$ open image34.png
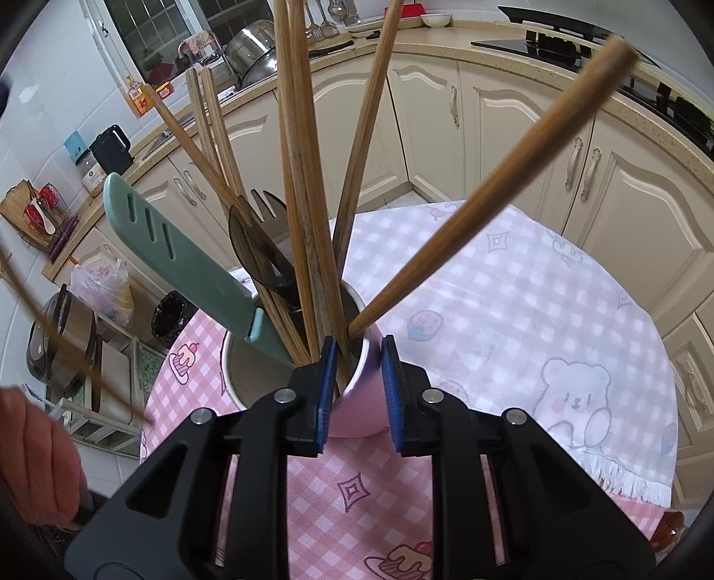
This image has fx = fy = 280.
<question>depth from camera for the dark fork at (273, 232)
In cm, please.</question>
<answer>12.5cm</answer>
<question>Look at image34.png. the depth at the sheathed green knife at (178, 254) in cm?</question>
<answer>9.6cm</answer>
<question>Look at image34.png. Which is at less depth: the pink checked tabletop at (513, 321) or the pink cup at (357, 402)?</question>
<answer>The pink cup</answer>
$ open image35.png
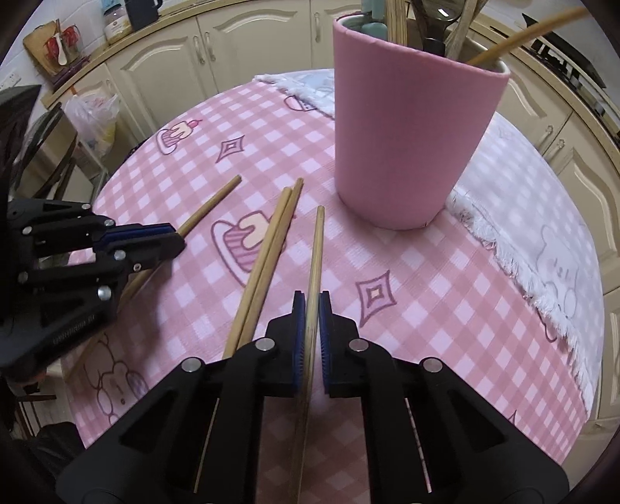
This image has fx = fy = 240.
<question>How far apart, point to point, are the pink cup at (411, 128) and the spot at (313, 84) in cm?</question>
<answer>19.7cm</answer>
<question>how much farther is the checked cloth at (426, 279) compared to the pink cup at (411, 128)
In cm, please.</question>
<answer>5.2cm</answer>
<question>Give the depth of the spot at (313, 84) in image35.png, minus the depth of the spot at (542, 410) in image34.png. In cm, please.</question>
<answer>7.2cm</answer>
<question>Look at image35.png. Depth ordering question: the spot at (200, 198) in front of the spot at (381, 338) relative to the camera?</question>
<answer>No</answer>
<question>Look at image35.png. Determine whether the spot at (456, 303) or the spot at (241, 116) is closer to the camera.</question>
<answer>The spot at (456, 303)</answer>
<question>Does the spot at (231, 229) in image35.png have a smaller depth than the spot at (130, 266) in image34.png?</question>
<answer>Yes</answer>
